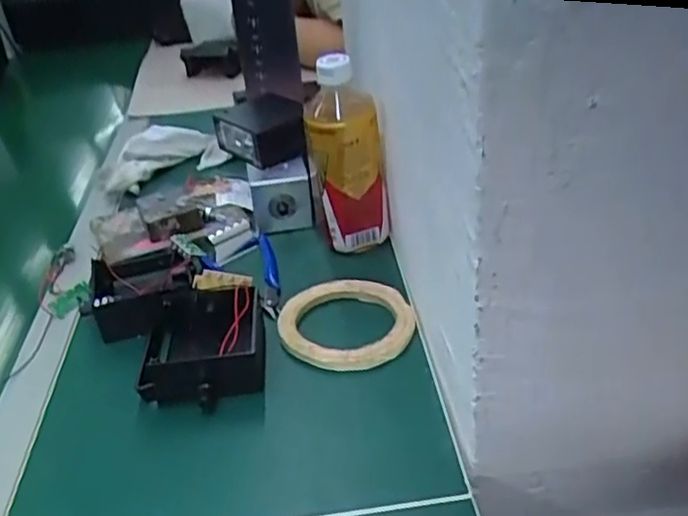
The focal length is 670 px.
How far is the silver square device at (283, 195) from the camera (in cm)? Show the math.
Endpoints: (277, 164), (286, 231)
True span: about 7.4 cm
Span in the image = sqrt((286 - 277)^2 + (231 - 164)^2) = 68 px
Depth = focal length * true span / span in the image = 670 * 7.4 / 68 = 72.9 cm
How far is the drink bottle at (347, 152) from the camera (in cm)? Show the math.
Endpoints: (330, 53), (361, 251)
True span: about 19.8 cm
Span in the image = sqrt((361 - 330)^2 + (251 - 53)^2) = 200 px
Depth = focal length * true span / span in the image = 670 * 19.8 / 200 = 66.3 cm
